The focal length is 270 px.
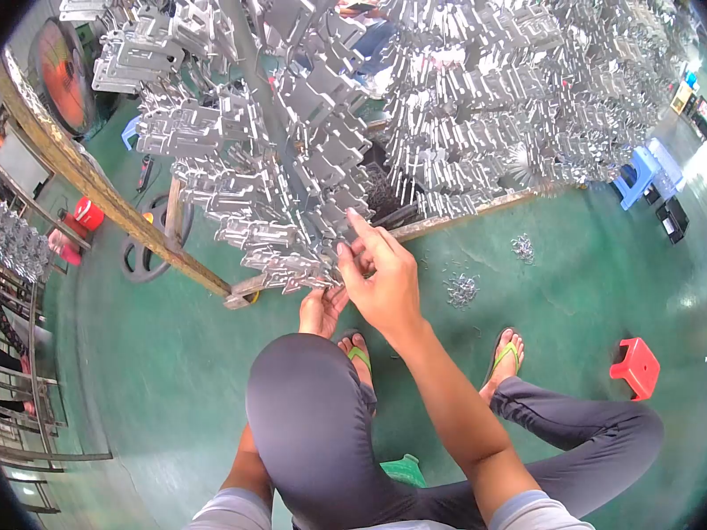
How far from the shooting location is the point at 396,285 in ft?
0.941

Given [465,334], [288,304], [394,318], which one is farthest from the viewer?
[288,304]

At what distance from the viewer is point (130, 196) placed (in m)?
1.104

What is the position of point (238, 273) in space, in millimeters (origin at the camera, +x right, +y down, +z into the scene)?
(-442, 32, 979)

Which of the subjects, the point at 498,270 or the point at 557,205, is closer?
the point at 498,270

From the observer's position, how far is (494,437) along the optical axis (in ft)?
0.893

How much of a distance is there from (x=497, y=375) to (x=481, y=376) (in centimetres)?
8.6

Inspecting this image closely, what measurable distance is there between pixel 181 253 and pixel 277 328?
1.352ft

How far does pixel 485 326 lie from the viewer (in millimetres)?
738

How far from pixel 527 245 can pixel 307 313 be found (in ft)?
2.610

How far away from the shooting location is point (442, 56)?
37.4 centimetres

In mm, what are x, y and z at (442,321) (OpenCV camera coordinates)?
(262, 167, 760)

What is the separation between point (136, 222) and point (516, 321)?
98.5 cm

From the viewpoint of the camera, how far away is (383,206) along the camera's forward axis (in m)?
0.915

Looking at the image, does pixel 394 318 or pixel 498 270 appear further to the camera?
pixel 498 270

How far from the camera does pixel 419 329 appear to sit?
0.311m

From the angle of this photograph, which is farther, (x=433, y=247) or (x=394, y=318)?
(x=433, y=247)

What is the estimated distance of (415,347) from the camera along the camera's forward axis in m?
0.306

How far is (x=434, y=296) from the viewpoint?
791 millimetres

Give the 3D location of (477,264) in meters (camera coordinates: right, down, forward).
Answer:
(0.406, -0.002, 0.827)

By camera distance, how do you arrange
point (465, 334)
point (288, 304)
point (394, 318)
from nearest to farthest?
point (394, 318)
point (465, 334)
point (288, 304)

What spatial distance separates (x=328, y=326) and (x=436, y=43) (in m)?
0.571

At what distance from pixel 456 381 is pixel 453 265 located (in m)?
0.578
